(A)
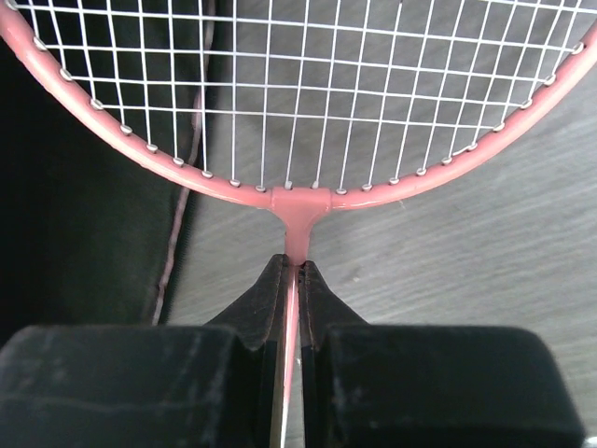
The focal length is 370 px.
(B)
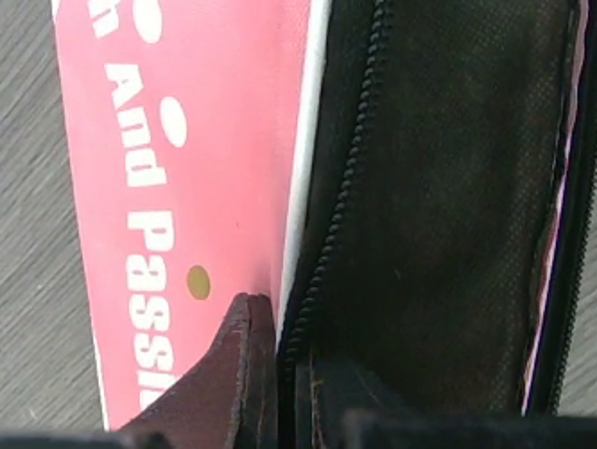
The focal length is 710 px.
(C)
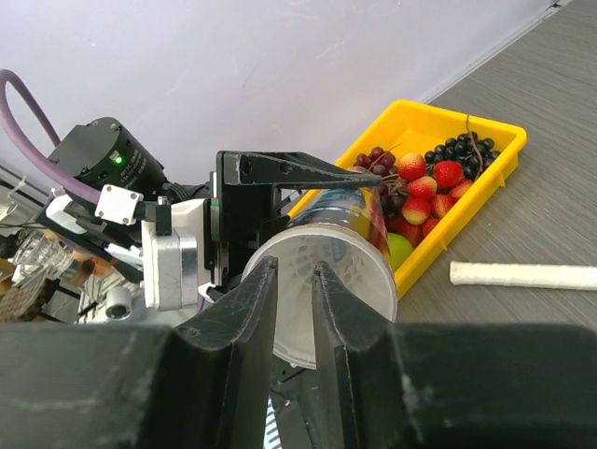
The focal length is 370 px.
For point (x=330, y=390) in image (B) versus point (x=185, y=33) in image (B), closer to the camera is point (x=330, y=390) in image (B).
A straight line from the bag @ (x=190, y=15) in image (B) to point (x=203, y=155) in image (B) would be thirty-three millimetres long.
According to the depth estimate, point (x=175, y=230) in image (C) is two hundred ten millimetres from the camera.
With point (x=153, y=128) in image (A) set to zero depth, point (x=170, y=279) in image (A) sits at fifty millimetres.
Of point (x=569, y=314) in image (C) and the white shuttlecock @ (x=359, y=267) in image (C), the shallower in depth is the white shuttlecock @ (x=359, y=267) in image (C).
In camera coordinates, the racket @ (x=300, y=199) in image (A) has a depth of one hundred twenty-seven millimetres.
